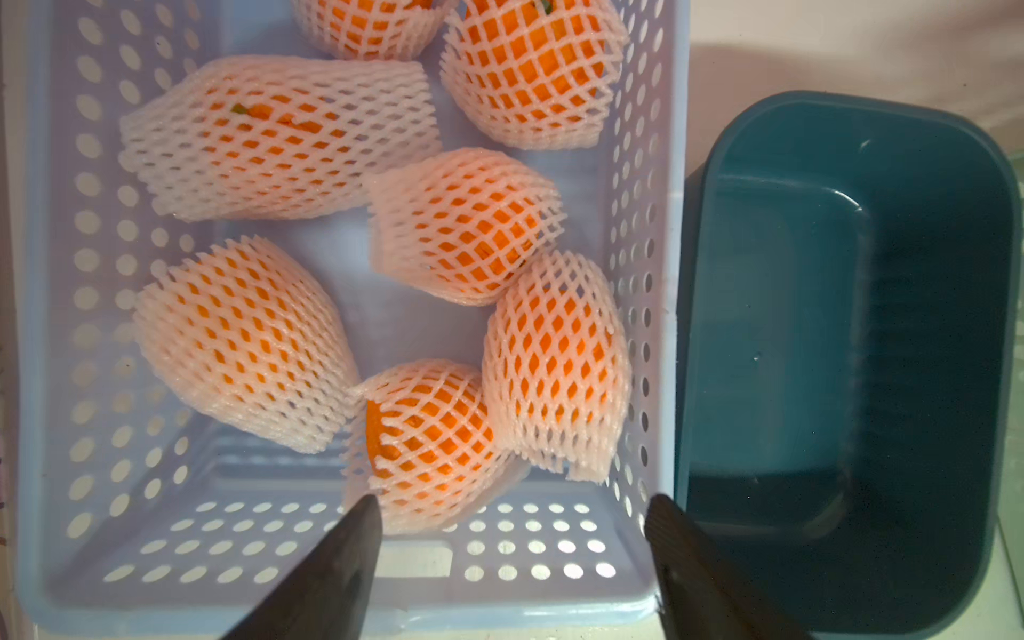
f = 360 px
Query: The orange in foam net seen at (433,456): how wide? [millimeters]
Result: 55
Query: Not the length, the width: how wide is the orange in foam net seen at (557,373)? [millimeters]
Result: 65
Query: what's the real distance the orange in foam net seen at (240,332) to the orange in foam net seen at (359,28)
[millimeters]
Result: 145
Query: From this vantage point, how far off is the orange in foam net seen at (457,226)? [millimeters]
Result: 158
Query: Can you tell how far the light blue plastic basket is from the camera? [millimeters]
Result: 170
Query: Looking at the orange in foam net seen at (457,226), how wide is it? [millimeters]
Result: 91
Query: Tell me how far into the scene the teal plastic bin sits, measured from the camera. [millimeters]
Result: 235
